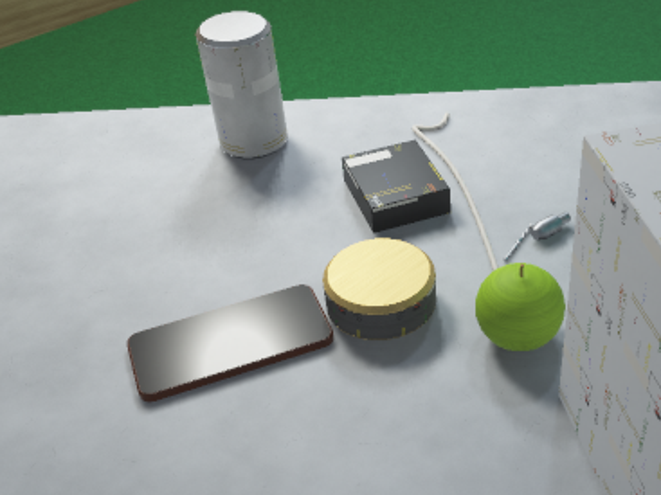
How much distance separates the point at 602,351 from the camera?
19.72 inches

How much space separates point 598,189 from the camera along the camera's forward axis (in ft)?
1.519

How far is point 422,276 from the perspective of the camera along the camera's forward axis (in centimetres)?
66.4

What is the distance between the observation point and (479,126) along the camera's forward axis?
2.883ft

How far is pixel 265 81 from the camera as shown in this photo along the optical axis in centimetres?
82.5

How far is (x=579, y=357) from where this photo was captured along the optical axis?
546 millimetres

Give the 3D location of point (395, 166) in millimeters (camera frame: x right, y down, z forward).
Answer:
(57, -71, 792)

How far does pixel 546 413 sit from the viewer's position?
59.6 centimetres

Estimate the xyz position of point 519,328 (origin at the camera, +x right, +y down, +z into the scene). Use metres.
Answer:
(0.130, 0.056, 0.606)

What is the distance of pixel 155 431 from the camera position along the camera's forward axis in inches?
24.57

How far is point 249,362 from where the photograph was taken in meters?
0.653

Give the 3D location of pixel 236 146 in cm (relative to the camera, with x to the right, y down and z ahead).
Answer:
(-8.6, -9.4, 86.0)
